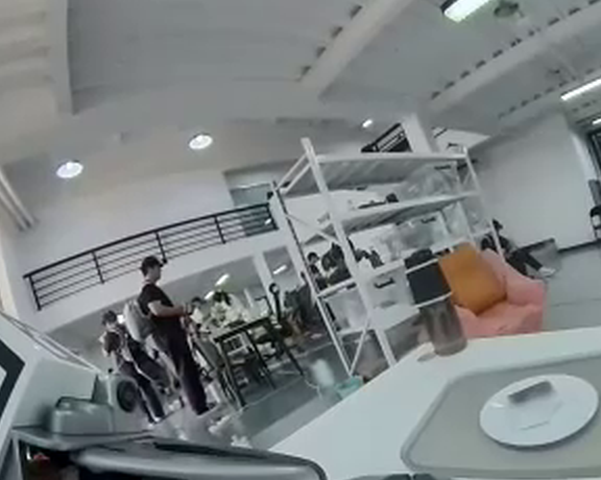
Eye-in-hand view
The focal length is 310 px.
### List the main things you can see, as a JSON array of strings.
["people", "tables", "shelving unit", "armchair", "cushion", "bottle", "tray", "plate", "railing", "ceiling lights"]

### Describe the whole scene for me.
This is a tilted view of a large indoor space with white walls, ceiling lights and a raised level behind a black railing. People are standing and sitting around tables on the left, and a white shelving unit stands near a pink armchair with an orange cushion. In the foreground is a white table with a dark bottle and a tray holding a white plate.

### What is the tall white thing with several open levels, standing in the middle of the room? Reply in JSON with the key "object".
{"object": "shelving unit"}

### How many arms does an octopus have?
An octopus has eight arms.

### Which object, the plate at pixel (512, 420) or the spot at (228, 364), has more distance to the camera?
The spot at (228, 364).

